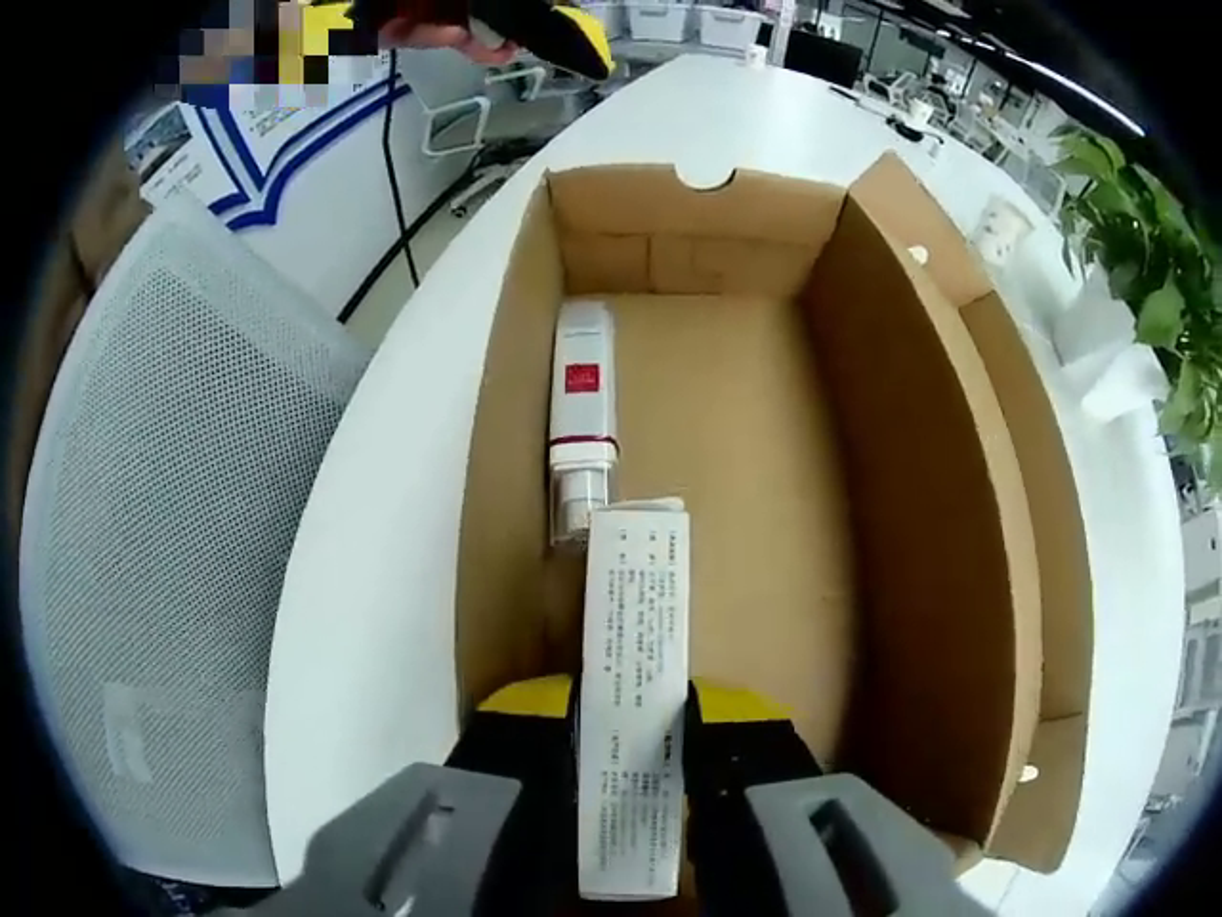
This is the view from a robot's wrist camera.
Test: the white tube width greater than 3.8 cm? no
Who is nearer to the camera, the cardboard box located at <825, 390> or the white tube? white tube
